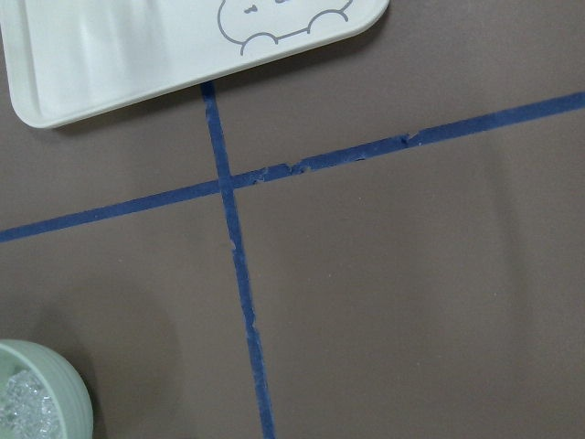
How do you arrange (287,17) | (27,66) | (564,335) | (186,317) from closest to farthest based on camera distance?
(564,335), (287,17), (186,317), (27,66)

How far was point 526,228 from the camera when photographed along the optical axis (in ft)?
0.86

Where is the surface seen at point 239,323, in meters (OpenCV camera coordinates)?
(-0.040, 0.077, 0.308)

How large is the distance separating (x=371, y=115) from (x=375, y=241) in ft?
0.28

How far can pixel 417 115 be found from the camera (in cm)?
27.8

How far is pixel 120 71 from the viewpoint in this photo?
0.33 metres

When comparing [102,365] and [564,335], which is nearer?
[564,335]

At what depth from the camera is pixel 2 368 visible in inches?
13.46

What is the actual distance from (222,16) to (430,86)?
0.16m

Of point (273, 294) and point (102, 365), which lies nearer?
point (273, 294)

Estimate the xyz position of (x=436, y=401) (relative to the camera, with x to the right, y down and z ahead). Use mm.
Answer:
(93, 119, 274)

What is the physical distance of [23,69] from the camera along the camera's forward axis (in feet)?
1.16

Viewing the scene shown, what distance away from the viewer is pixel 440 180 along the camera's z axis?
274 millimetres

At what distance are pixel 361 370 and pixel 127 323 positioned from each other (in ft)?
0.60

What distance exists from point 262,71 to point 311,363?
21.0 cm

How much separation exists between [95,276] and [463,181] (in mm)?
286

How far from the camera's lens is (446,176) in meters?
0.27

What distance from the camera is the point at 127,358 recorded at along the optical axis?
0.33 metres

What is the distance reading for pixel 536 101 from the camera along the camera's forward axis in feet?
0.85

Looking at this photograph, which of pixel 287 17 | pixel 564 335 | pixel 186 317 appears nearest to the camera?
pixel 564 335

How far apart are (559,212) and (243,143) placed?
0.694ft

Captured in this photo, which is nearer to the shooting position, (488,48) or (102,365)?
(488,48)

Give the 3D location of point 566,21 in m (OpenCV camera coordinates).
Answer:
(0.166, -0.120, 0.256)
